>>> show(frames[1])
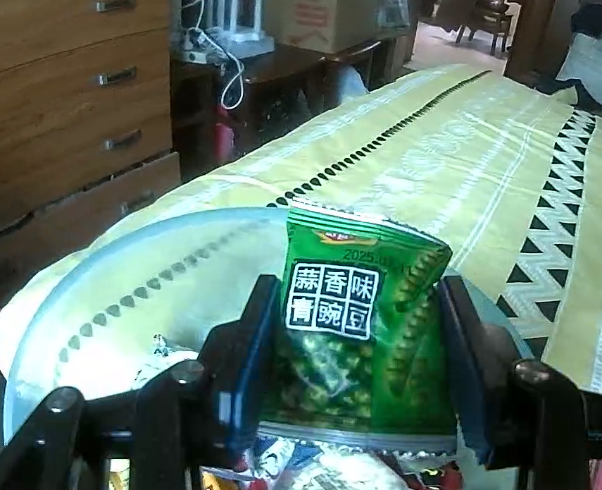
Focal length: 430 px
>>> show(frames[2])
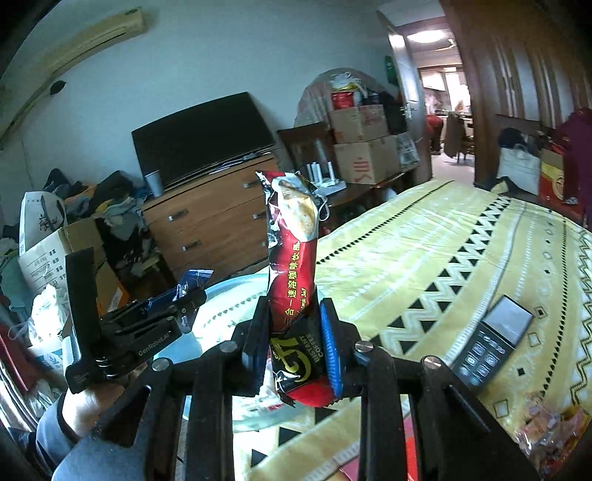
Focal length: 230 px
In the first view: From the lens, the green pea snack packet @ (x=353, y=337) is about 10.4cm away.
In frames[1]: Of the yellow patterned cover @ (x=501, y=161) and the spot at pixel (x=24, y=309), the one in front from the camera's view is the spot at pixel (x=24, y=309).
